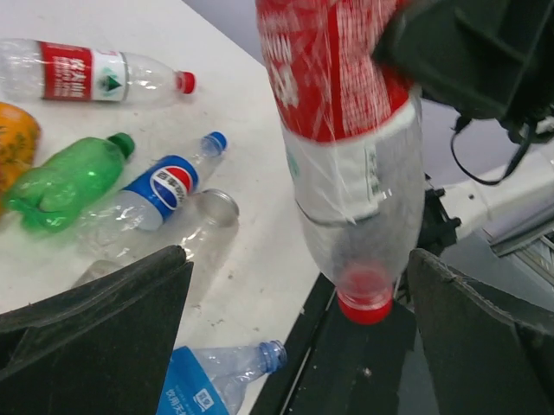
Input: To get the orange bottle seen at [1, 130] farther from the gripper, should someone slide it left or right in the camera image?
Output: left
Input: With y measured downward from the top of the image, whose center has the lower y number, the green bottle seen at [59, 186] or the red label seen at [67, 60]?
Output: the red label
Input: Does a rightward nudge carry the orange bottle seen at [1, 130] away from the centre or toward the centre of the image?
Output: toward the centre
